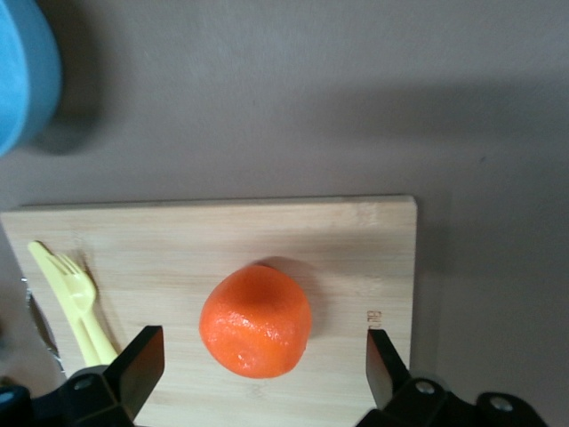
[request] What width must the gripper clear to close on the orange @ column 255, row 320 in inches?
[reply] 2.8
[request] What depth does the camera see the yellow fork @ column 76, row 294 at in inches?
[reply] 11.5
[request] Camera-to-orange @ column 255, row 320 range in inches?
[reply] 8.2
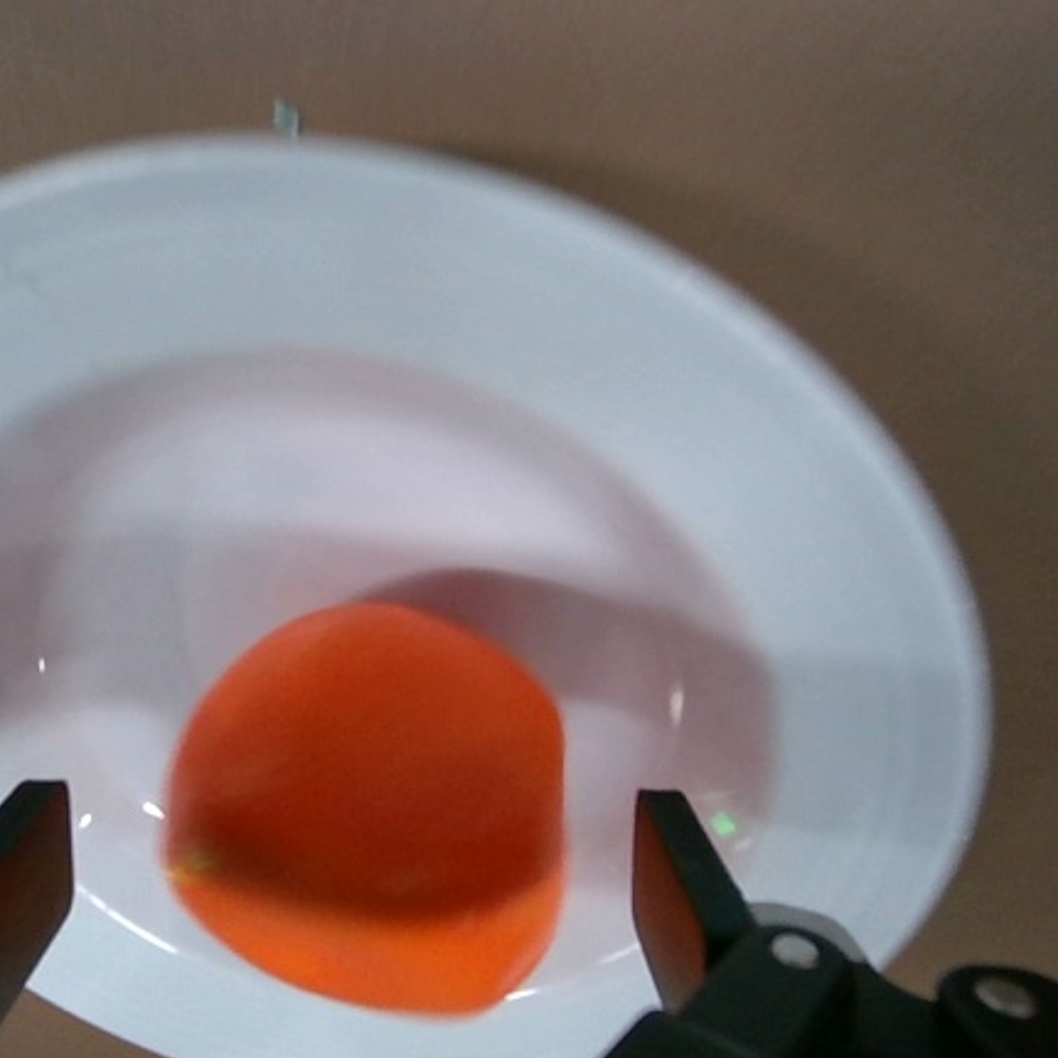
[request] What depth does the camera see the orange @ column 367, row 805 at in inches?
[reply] 6.0
